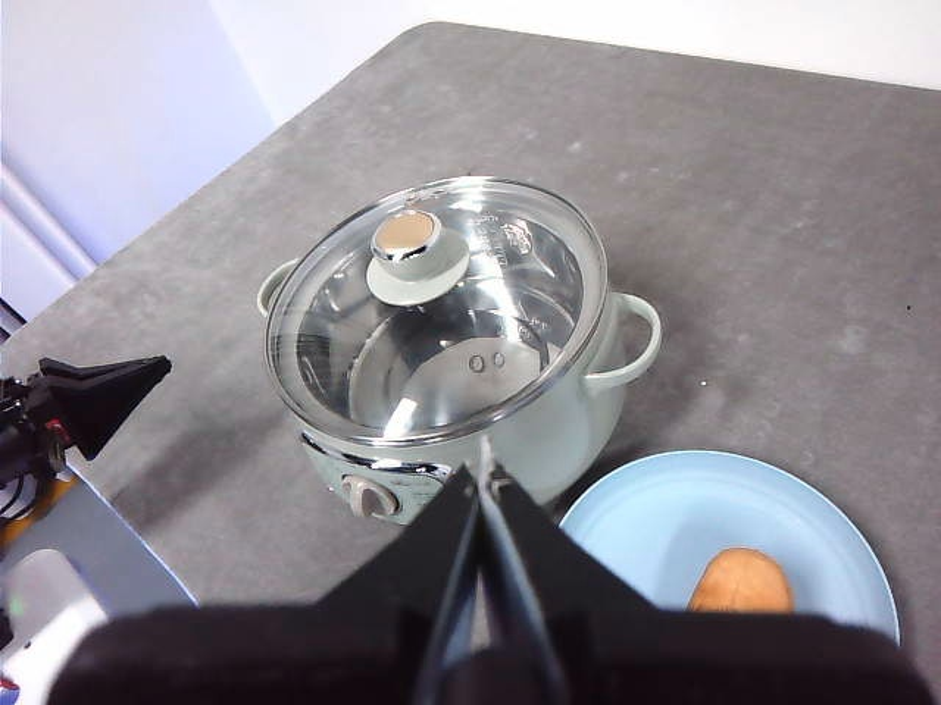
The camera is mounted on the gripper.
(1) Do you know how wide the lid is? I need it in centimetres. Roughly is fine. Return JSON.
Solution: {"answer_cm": 23}
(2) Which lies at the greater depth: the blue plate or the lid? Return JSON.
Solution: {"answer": "lid"}
